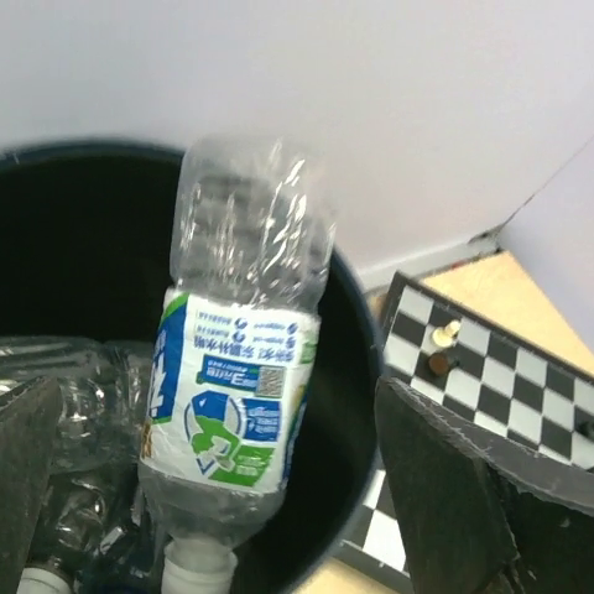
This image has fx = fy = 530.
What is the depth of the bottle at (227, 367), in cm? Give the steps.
Actual span ≈ 6.1 cm
Opposite edges: (154, 357), (307, 379)
Apparent span = √((307 - 154)² + (379 - 357)²) = 155 px
Distance from the camera = focal length × actual span / apparent span = 530 × 6.1 / 155 = 20.9 cm
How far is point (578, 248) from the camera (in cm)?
65.4
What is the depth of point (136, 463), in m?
0.27
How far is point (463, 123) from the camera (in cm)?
44.6
